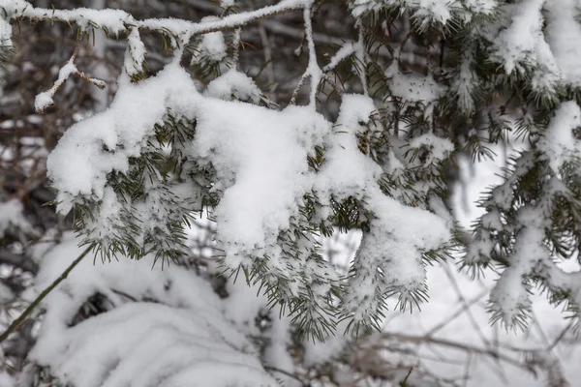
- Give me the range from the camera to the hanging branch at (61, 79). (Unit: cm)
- 107.5 cm
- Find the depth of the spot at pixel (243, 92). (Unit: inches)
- 48.7 in
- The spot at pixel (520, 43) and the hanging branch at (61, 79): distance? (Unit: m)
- 0.678 m
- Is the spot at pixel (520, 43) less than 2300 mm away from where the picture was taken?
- yep
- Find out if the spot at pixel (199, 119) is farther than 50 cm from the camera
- yep
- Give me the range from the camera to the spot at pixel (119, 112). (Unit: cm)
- 110.4 cm
